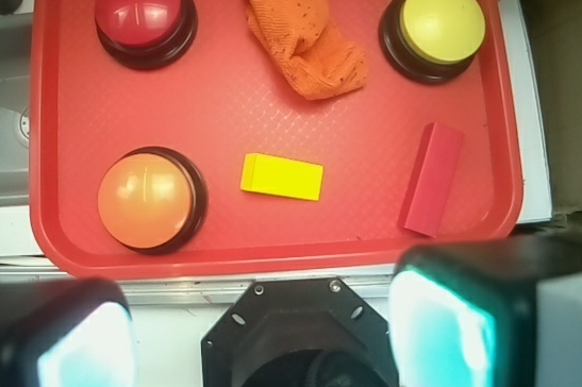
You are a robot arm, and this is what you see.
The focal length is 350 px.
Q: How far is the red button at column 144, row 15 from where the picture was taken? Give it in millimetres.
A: Approximately 277 millimetres.
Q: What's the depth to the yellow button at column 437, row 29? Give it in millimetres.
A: Approximately 277 millimetres.
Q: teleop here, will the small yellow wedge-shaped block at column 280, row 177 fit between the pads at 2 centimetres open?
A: No.
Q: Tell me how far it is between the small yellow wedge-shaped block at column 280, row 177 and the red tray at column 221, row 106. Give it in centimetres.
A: Approximately 8.0 centimetres.
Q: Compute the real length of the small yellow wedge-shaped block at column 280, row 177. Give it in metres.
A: Approximately 0.066 metres.
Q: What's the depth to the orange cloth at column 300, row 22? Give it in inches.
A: Approximately 10.8 inches.
